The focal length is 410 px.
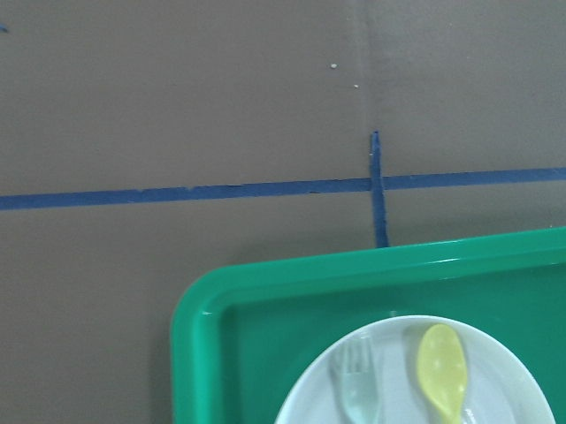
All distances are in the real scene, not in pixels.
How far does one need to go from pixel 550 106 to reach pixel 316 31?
0.198 meters

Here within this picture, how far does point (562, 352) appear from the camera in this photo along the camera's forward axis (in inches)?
11.50

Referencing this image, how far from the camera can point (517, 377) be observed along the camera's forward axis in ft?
0.891

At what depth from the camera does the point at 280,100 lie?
30.4cm

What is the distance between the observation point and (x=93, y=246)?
10.78 inches

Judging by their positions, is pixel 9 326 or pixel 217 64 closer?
pixel 9 326

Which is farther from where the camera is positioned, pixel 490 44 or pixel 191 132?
pixel 490 44

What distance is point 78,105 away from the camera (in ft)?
0.947

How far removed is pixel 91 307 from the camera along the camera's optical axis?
0.877 feet

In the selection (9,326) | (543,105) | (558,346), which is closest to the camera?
(9,326)

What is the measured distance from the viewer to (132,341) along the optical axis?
0.265m

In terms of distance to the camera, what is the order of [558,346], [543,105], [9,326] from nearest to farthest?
1. [9,326]
2. [558,346]
3. [543,105]

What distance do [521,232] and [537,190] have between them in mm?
62

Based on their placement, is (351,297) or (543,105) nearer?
(351,297)

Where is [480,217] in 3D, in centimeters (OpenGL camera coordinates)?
(15.0, -0.3, -31.3)

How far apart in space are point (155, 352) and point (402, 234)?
0.623ft

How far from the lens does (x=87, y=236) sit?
27.5 centimetres

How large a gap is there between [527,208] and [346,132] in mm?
153

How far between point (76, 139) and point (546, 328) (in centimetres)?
35.8

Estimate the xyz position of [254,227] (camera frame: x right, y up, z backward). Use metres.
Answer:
(-0.020, -0.009, -0.288)

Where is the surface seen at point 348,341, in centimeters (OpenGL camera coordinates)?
(4.2, -8.2, -26.7)

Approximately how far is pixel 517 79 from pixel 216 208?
26.1 centimetres

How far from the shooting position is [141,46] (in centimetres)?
30.0
